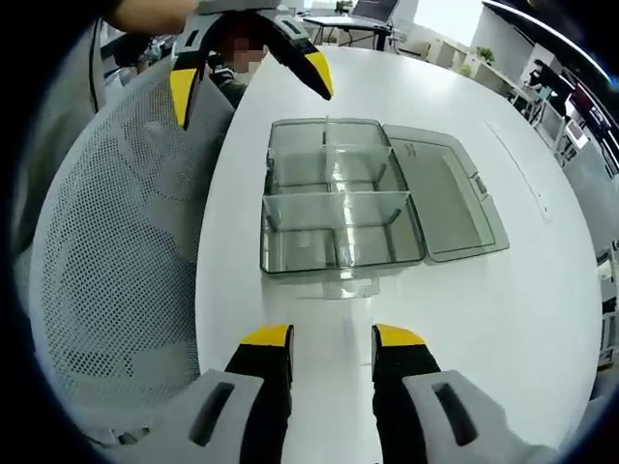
The spot at (435, 136) — depth?
~21.3 cm

What is the depth value of the spot at (265, 121)?
~26.0 cm

Which is further off, the spot at (320, 71) or the spot at (346, 80)?
the spot at (346, 80)

Is the spot at (459, 124) out past 61 cm from the camera?
no

Which is further into the scene, the spot at (200, 191) or the spot at (408, 353)?
the spot at (200, 191)

